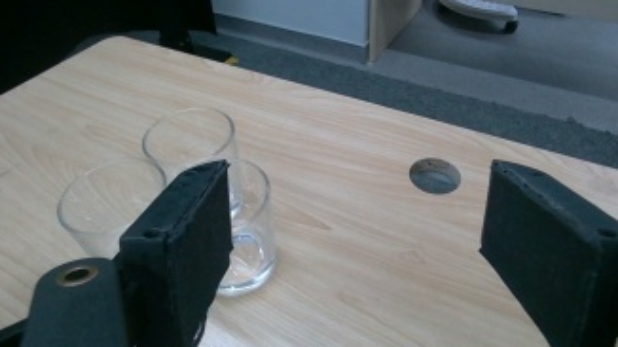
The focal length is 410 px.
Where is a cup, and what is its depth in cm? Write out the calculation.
Pixel: (110, 194)
Endpoints: (77, 240), (137, 158)
Size in the image = sqrt((137 - 77)^2 + (240 - 158)^2) = 102 px
Physical size ≈ 7.3 cm
Depth = focal length * physical size / size in the image = 410 * 7.3 / 102 = 29.3 cm
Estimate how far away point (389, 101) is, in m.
1.495
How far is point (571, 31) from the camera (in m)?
1.797
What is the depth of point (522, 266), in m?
0.082
